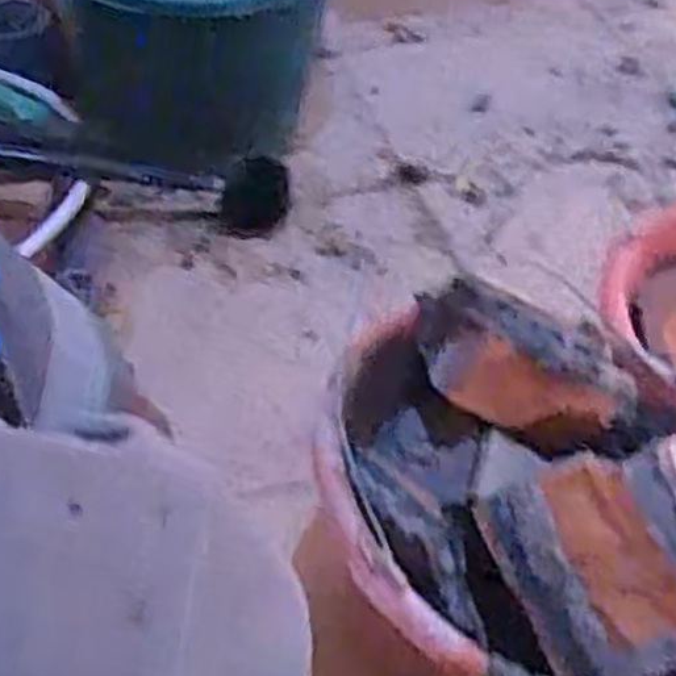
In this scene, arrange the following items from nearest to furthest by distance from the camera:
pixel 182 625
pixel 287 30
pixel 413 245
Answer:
pixel 182 625
pixel 287 30
pixel 413 245

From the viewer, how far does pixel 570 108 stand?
1105 millimetres

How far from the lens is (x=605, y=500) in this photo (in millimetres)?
534

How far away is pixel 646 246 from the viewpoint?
769mm

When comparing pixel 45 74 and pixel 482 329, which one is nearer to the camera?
pixel 482 329

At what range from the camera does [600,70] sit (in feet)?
3.817

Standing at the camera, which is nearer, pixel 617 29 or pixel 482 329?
pixel 482 329

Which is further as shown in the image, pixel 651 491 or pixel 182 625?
pixel 651 491

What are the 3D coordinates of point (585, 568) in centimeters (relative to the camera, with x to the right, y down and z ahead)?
(12.1, 11.3, 52.2)

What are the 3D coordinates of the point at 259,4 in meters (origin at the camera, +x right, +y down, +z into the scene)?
(-0.065, -0.276, 0.823)

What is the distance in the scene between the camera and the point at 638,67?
3.867 ft

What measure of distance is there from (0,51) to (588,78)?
0.638m

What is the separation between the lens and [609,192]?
3.330ft

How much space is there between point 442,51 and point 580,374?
2.299 ft

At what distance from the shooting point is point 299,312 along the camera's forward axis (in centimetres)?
86.4

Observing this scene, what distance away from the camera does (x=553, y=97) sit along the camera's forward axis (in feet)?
3.654

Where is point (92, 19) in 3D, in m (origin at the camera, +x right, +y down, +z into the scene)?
(-0.234, -0.305, 0.936)

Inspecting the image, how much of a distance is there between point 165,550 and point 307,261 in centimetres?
71.8

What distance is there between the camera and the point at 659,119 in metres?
1.091

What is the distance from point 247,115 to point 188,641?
30.33 inches

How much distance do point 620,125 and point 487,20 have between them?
0.224 metres

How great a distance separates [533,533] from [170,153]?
0.601 meters

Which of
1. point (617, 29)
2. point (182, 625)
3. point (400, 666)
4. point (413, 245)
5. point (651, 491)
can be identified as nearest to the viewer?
point (182, 625)
